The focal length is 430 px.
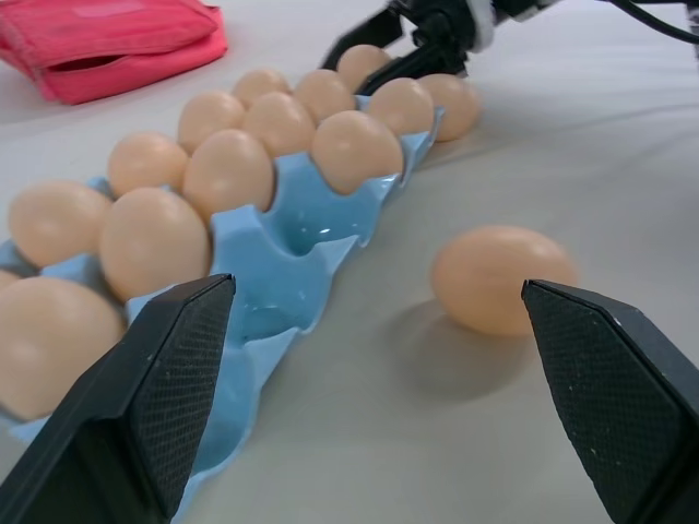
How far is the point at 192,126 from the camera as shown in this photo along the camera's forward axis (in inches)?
8.88

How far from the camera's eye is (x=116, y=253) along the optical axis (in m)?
0.158

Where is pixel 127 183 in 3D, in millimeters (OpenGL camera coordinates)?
(-100, 36, -195)

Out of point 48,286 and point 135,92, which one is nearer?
point 48,286

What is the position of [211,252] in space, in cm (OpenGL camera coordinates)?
(-5.5, 0.4, -17.4)

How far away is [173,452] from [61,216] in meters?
0.153

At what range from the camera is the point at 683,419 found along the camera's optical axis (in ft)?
0.184

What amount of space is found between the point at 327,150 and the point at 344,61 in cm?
9.2

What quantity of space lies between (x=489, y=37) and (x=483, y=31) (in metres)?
0.013

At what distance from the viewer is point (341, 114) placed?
21.2cm

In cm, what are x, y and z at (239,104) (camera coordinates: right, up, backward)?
(-6.1, 9.0, -24.2)

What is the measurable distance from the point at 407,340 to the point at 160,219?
4.11 inches

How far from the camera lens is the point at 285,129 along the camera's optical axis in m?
0.217

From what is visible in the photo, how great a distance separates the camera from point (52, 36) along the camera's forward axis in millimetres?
389

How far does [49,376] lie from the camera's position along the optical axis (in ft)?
0.435

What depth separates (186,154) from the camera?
210 mm

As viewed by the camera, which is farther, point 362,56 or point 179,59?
point 179,59

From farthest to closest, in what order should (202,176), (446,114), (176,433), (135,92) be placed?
1. (135,92)
2. (446,114)
3. (202,176)
4. (176,433)

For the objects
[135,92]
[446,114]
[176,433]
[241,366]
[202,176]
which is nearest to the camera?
[176,433]

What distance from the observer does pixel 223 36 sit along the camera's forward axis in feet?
1.585

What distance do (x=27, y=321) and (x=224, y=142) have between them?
10.3 cm

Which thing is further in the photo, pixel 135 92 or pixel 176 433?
pixel 135 92
